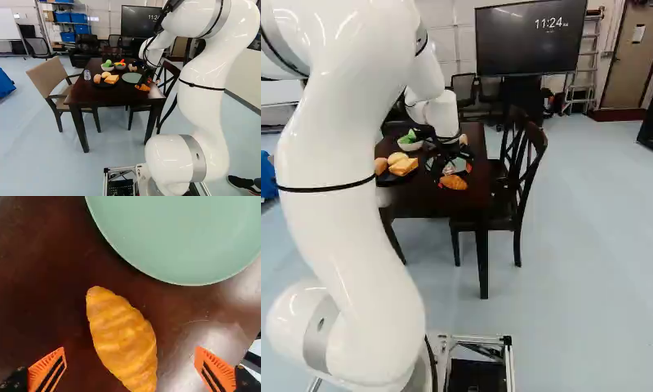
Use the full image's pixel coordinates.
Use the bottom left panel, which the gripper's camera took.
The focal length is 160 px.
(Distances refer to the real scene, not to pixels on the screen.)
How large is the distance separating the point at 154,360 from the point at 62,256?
0.16 meters

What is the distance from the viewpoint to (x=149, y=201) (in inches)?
8.21

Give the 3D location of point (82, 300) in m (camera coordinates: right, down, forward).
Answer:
(-0.058, 0.009, 0.197)

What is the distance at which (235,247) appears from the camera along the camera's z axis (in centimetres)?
21.9

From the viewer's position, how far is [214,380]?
0.432 ft

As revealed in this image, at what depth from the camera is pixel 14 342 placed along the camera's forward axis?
7.21 inches

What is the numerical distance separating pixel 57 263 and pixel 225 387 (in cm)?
20.4

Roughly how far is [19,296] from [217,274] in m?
0.24

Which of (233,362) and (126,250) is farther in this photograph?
(233,362)

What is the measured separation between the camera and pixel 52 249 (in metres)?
0.19

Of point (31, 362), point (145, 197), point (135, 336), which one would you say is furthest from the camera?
point (145, 197)

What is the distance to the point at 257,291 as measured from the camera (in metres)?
0.23

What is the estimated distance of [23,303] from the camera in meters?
0.19

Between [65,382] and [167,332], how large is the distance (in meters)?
0.14

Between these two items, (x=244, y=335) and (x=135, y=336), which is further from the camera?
(x=244, y=335)

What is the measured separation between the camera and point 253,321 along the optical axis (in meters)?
0.23

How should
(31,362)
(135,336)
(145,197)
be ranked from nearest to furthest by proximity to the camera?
1. (135,336)
2. (31,362)
3. (145,197)

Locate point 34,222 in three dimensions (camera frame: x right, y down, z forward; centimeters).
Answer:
(-10.8, -8.0, 19.2)

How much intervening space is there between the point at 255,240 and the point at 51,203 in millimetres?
255

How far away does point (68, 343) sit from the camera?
0.19 metres

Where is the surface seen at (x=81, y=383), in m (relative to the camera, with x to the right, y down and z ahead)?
(-0.061, 0.112, 0.192)

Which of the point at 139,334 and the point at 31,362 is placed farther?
the point at 31,362

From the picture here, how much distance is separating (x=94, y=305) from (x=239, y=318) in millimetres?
200
